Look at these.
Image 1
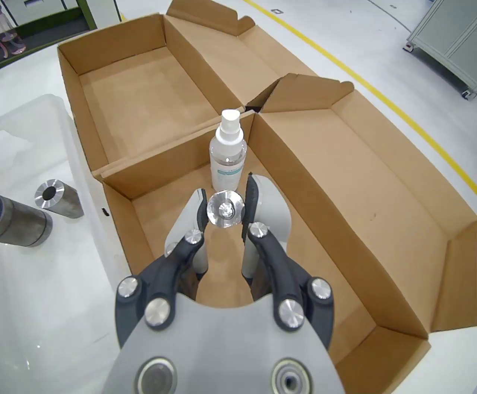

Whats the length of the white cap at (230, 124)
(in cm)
about 3.3 cm

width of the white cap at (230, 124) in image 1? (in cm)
about 2.1 cm

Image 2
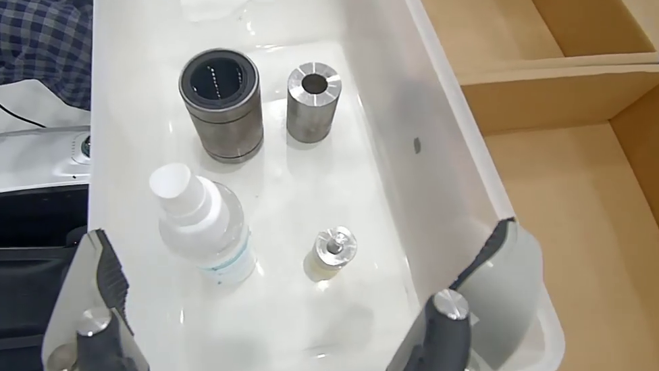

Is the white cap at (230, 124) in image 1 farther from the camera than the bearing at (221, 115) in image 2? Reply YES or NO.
NO

